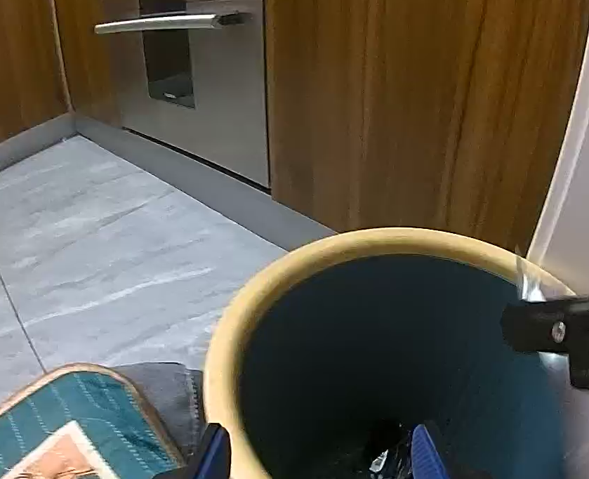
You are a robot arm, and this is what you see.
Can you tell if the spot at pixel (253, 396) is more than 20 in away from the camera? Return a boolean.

false

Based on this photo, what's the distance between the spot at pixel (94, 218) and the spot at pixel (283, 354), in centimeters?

Roughly 76.2 cm in a straight line.

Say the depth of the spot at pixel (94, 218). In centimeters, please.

About 89.7 cm.

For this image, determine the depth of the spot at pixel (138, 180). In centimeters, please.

About 103.2 cm from the camera.

